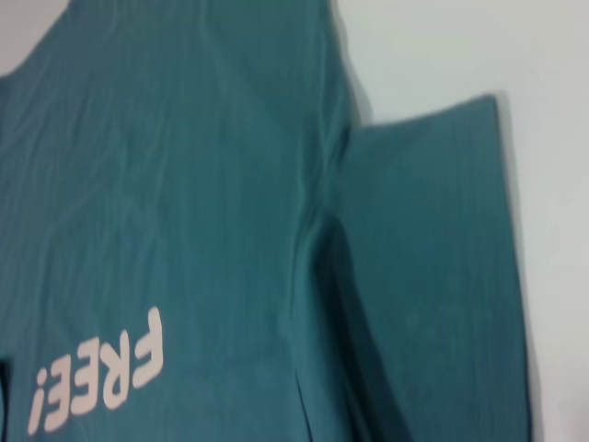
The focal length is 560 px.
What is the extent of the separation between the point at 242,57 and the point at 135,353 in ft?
0.729

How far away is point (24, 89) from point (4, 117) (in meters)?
0.055

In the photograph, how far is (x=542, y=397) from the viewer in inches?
8.20

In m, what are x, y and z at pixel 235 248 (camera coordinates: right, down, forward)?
(-0.041, 0.016, 0.348)

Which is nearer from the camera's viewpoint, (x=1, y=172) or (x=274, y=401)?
(x=274, y=401)

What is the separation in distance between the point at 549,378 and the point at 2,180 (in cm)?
65.1

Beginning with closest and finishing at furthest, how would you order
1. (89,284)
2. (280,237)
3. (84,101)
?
1. (280,237)
2. (89,284)
3. (84,101)

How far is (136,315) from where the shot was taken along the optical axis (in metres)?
0.400

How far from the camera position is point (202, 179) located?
394mm

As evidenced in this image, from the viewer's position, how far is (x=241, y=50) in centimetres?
41.0

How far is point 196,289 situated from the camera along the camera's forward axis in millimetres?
362

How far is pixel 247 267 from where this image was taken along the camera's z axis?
1.101 ft

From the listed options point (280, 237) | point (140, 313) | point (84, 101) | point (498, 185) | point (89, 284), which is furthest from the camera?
point (84, 101)

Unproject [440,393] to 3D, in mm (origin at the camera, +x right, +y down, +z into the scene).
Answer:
(58, 71, 234)

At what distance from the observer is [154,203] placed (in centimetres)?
42.8

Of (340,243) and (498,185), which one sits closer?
(498,185)

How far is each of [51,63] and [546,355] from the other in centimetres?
65.0

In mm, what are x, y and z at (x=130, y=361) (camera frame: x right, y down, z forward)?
(-118, 96, 389)

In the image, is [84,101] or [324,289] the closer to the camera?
[324,289]

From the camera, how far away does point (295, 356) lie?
289 mm

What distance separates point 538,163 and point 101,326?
0.332 meters

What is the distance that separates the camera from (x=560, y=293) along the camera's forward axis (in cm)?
21.4

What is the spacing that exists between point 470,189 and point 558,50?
0.229 feet
